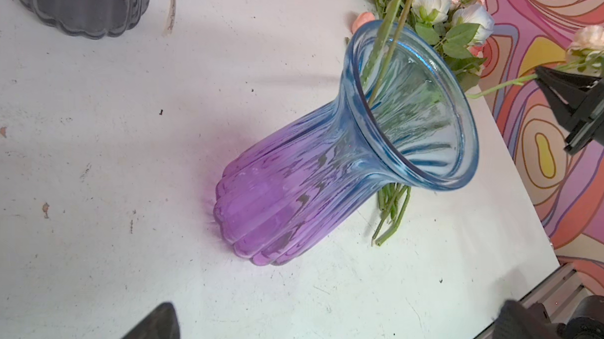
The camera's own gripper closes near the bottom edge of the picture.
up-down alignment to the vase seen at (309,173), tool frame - 35 mm down
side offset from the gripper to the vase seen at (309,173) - 16 mm to the left
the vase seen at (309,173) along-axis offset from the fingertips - 127 mm
